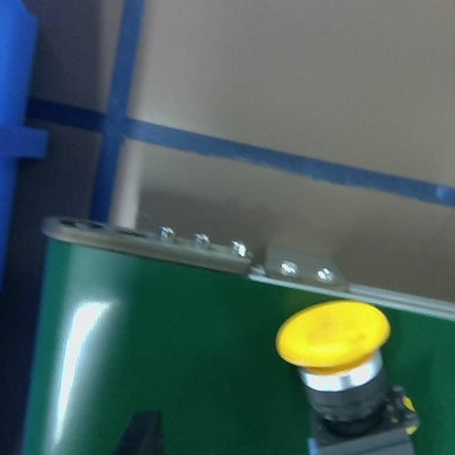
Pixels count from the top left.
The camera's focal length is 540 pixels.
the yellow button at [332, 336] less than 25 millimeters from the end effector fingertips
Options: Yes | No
No
